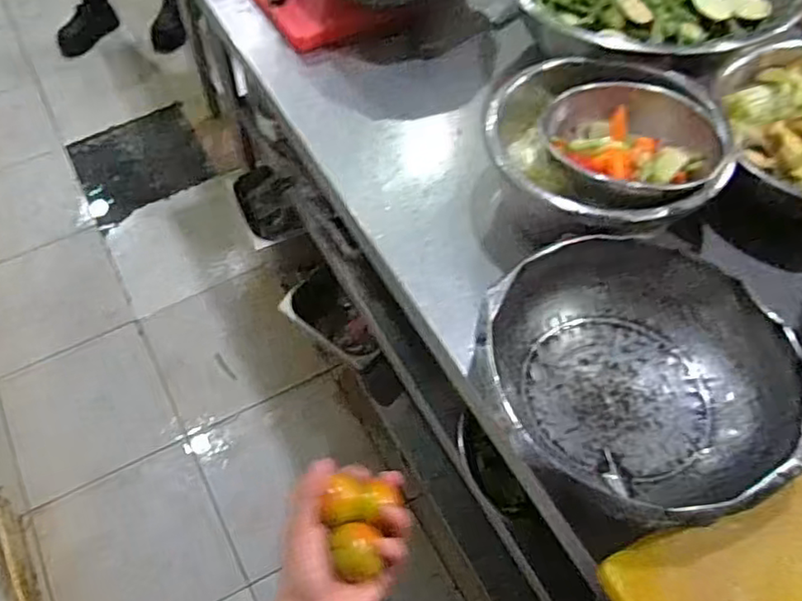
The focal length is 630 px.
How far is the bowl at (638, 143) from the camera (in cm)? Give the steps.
Edge pixels: (545, 148), (733, 148)
Physical span ≈ 20.3 cm
Apparent span = 733 − 545 = 188 px
Depth = focal length × physical span ÷ apparent span = 630 × 20.3 ÷ 188 = 68.0 cm
